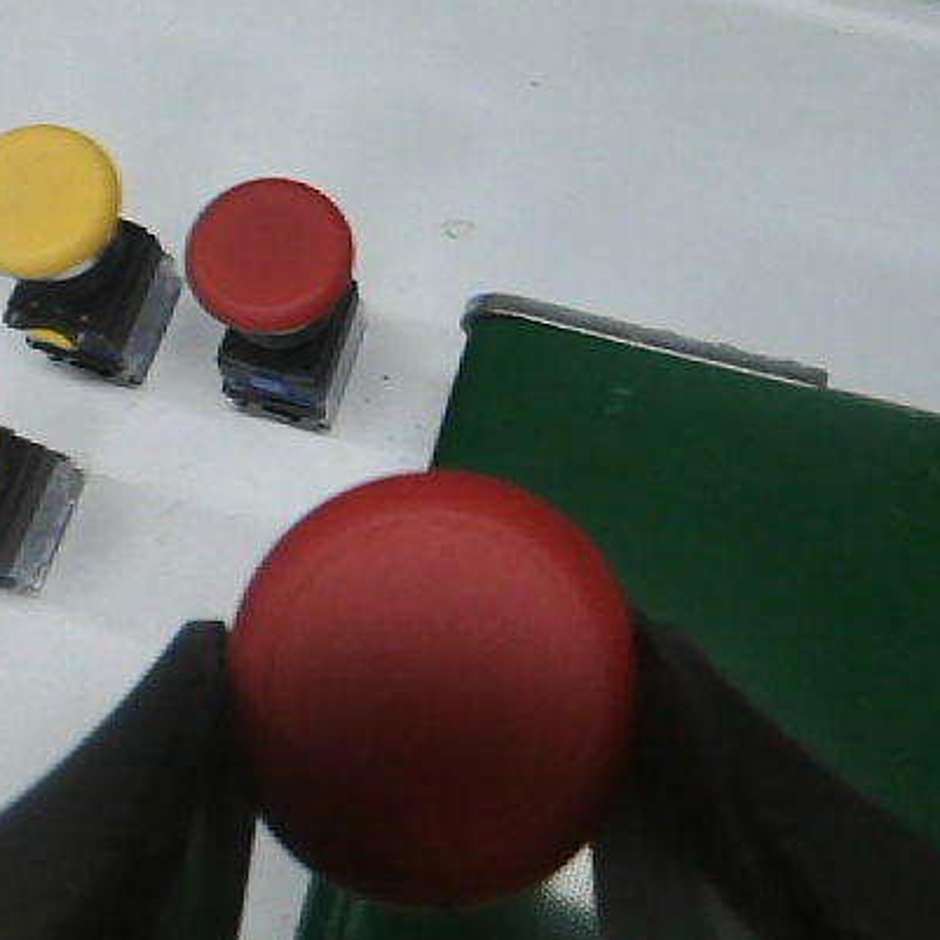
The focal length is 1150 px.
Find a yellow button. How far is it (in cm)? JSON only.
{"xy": [38, 191], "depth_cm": 27.0}
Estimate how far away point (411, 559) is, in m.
0.109
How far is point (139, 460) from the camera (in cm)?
32.5
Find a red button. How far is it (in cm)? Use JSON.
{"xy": [434, 650], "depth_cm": 10.6}
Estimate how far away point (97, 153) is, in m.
0.273
